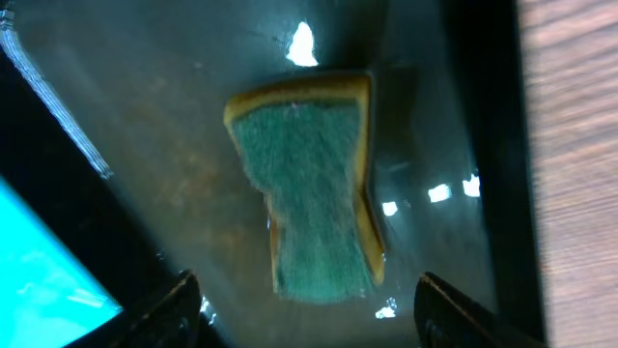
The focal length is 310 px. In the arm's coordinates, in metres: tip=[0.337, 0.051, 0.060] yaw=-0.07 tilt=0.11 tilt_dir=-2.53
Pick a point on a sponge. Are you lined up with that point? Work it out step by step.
Sponge: at (314, 193)
Going straight down, the gripper lands at: (313, 219)
Gap right in the picture ~ 0.000 m
Gap up in the picture ~ 0.012 m
Picture right, in the arm's axes = (cos(yaw), sin(yaw)) = (cos(-0.07), sin(-0.07)) = (0.998, -0.070)
Picture up, in the arm's axes = (-sin(yaw), cos(yaw)) = (0.070, 0.998)
Move = gap right * picture right + gap up * picture up = 0.000 * (0.998, -0.070) + 0.012 * (0.070, 0.998) = (0.001, 0.012) m
New position = tip + move = (0.337, 0.051) + (0.001, 0.012) = (0.338, 0.063) m
Length of the move = sqrt(0.001**2 + 0.012**2) = 0.012 m
Lined up (within 0.02 m)? 0.012 < 0.02, so yes
